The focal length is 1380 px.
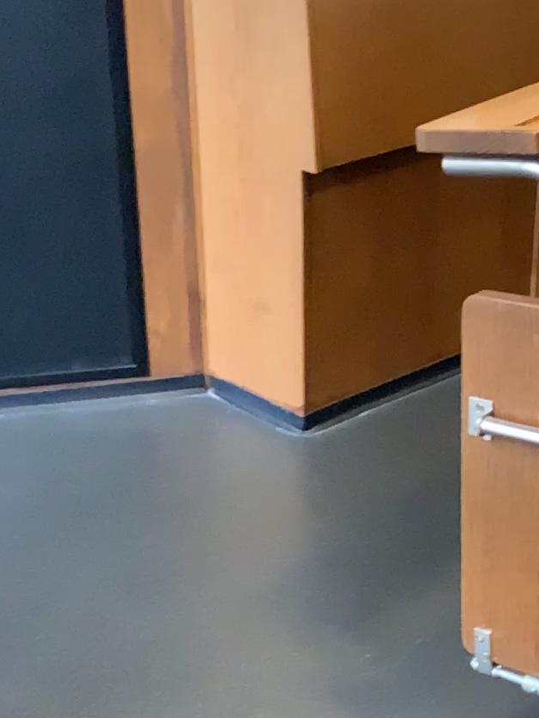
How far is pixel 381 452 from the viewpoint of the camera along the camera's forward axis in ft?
7.74

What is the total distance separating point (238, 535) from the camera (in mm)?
2121

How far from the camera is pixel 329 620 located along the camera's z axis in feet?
6.23

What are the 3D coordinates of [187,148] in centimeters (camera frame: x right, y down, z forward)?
(-14, -36, 242)

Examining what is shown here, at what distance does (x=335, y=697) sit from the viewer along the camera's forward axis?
1736 millimetres

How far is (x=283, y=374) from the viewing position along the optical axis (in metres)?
2.45

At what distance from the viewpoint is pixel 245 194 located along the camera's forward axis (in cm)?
239

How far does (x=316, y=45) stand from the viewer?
7.21 feet

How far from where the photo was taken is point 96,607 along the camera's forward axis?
1.95m

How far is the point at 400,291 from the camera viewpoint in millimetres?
2537
